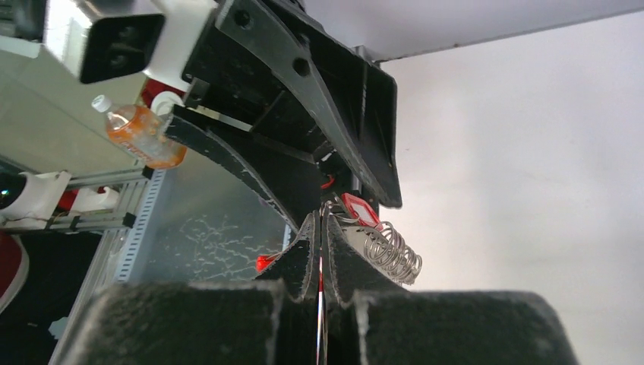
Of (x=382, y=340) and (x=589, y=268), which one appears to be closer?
(x=382, y=340)

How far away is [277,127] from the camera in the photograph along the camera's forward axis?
21.0cm

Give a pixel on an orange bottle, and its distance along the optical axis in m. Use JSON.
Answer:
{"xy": [141, 134], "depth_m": 0.650}

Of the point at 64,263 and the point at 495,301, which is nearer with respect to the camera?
the point at 495,301

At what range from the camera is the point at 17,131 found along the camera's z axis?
1.498 meters

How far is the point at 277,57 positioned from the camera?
0.492 ft

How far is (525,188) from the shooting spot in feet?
1.583

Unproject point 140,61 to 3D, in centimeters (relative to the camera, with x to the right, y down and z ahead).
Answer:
(-9.7, -6.4, 17.2)

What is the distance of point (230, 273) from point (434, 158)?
0.404 m

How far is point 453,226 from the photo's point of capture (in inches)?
19.35

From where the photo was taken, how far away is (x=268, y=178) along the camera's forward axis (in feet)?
0.639

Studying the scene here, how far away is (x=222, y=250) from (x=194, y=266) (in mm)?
63

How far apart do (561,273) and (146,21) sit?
0.509 meters

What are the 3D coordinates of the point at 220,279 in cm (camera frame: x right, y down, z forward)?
(-18.2, 16.9, 57.1)

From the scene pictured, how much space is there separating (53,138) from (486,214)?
1.844m

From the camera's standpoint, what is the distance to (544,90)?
0.547 meters

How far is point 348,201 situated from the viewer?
17.1 centimetres

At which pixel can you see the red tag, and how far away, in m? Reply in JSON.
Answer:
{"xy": [360, 209], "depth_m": 0.172}

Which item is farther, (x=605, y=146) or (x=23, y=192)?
(x=23, y=192)
